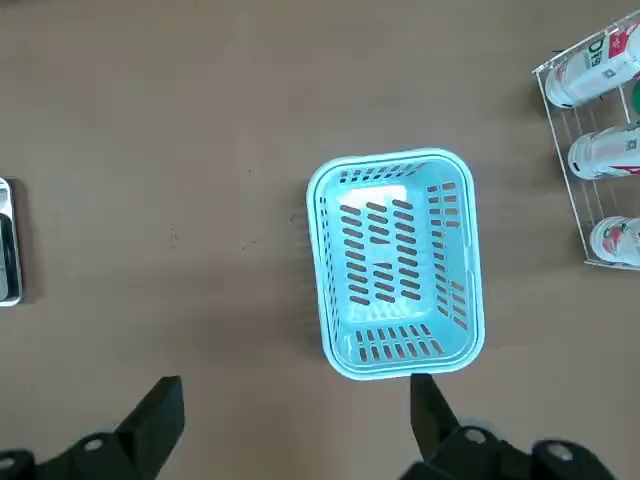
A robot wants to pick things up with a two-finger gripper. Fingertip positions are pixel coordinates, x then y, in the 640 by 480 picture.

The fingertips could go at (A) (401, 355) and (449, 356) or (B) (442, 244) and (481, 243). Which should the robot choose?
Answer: B

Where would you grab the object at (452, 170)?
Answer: [[309, 351], [347, 306]]

